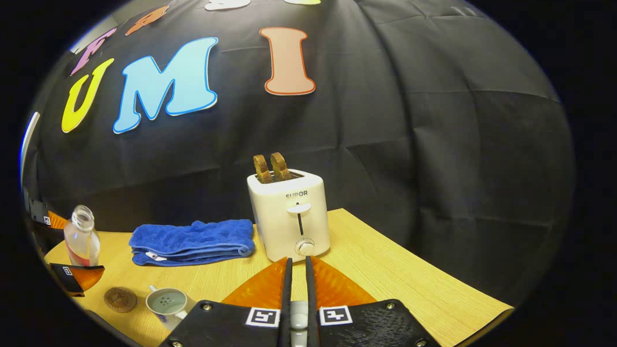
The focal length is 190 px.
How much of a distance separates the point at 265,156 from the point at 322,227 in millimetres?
263

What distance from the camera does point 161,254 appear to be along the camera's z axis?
9.58 inches

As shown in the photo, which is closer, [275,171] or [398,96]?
[275,171]

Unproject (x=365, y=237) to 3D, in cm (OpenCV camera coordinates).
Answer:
(11.3, 14.0, 33.4)

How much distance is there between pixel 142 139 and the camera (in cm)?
32.2

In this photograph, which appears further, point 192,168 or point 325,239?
point 192,168

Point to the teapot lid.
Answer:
(298, 316)

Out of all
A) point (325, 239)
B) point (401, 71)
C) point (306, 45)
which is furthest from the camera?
point (306, 45)

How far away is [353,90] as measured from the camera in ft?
1.602

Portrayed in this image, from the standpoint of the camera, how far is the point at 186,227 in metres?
0.366

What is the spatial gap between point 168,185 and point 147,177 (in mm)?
66

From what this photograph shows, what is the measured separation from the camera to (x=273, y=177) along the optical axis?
34.7cm

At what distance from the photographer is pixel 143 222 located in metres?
0.355

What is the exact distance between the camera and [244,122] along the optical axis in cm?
42.5

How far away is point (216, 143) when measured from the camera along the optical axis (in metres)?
0.405

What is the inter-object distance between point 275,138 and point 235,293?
1.391 feet

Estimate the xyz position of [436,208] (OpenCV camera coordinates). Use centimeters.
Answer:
(31.4, 9.3, 37.3)

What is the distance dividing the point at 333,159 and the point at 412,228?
0.316m
